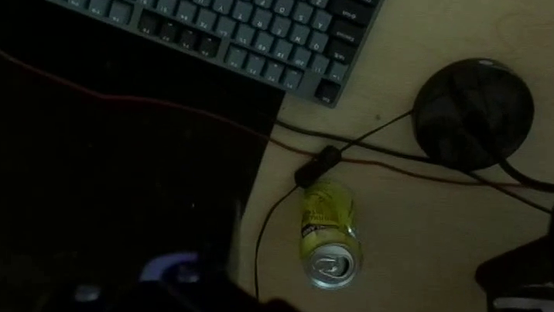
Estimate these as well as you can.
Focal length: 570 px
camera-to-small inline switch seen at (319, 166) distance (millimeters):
610
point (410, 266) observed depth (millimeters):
690
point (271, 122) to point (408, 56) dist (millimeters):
157
